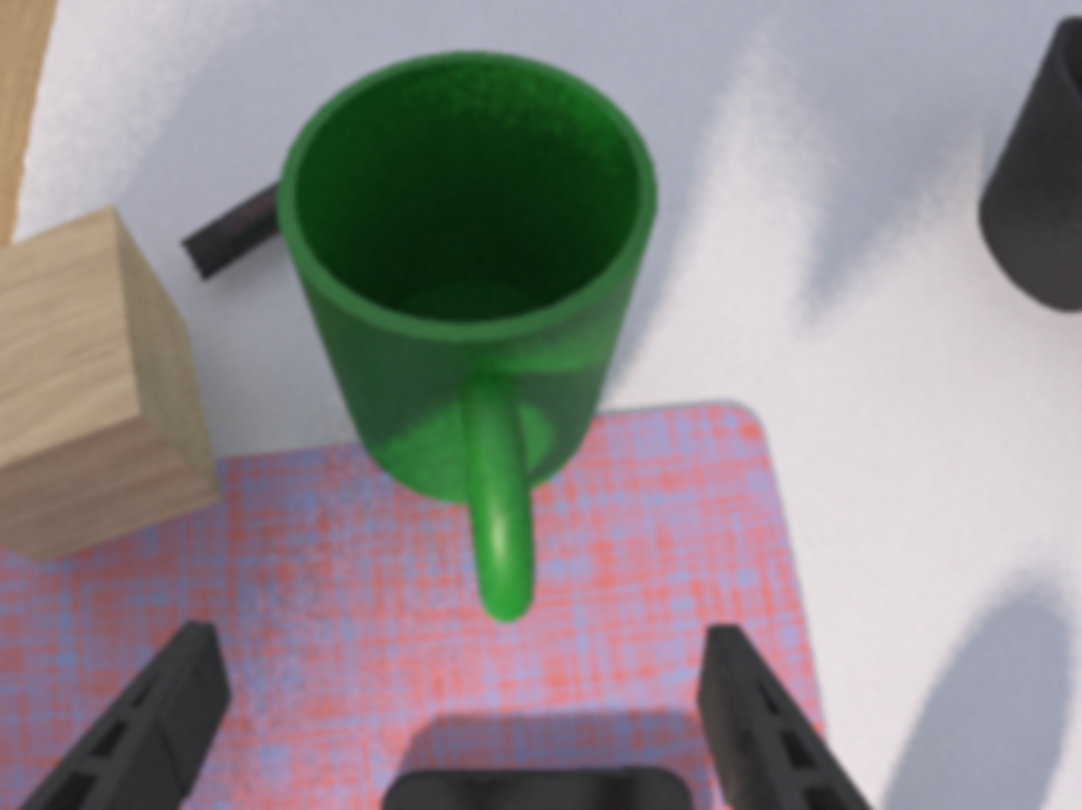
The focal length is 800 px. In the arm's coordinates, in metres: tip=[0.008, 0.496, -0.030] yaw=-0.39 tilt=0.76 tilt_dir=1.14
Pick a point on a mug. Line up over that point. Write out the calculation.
Mug: at (469, 238)
Spot straight below the gripper: (465, 689)
Gap right in the image: about 0.000 m
Gap up in the image: about 0.109 m
Image right, in the arm's axes = (cos(yaw), sin(yaw)) = (cos(-0.39), sin(-0.39)) = (0.925, -0.380)
Image up, in the arm's axes = (-sin(yaw), cos(yaw)) = (0.380, 0.925)
Move = gap right * image right + gap up * image up = 0.000 * (0.925, -0.380) + 0.109 * (0.380, 0.925) = (0.041, 0.101) m
Target = tip + move = (0.008, 0.496) + (0.041, 0.101) = (0.049, 0.597) m
Distance to move = sqrt(0.041^2 + 0.101^2) = 0.109 m
Lined up before the move (within 0.02 m)? 0.109 >= 0.02, so no
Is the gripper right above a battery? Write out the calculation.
Battery: at (232, 232)
Spot straight below the gripper: (465, 689)
Gap right in the image: about -0.068 m
Gap up in the image: about 0.121 m
Image right, in the arm's axes = (cos(yaw), sin(yaw)) = (cos(-0.39), sin(-0.39)) = (0.925, -0.380)
Image up, in the arm's axes = (-sin(yaw), cos(yaw)) = (0.380, 0.925)
Move = gap right * image right + gap up * image up = -0.068 * (0.925, -0.380) + 0.121 * (0.380, 0.925) = (-0.017, 0.138) m
Target = tip + move = (0.008, 0.496) + (-0.017, 0.138) = (-0.009, 0.634) m
Distance to move = sqrt((-0.017)^2 + 0.138^2) = 0.139 m
Lined up (within 0.02 m)? 0.139 >= 0.02, so no
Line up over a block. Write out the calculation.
Block: at (58, 393)
Spot straight below the gripper: (465, 689)
Gap right in the image: about -0.083 m
Gap up in the image: about 0.050 m
Image right, in the arm's axes = (cos(yaw), sin(yaw)) = (cos(-0.39), sin(-0.39)) = (0.925, -0.380)
Image up, in the arm's axes = (-sin(yaw), cos(yaw)) = (0.380, 0.925)
Move = gap right * image right + gap up * image up = -0.083 * (0.925, -0.380) + 0.050 * (0.380, 0.925) = (-0.058, 0.078) m
Target = tip + move = (0.008, 0.496) + (-0.058, 0.078) = (-0.050, 0.574) m
Distance to move = sqrt((-0.058)^2 + 0.078^2) = 0.097 m
Lined up before the move (within 0.02 m)? 0.097 >= 0.02, so no
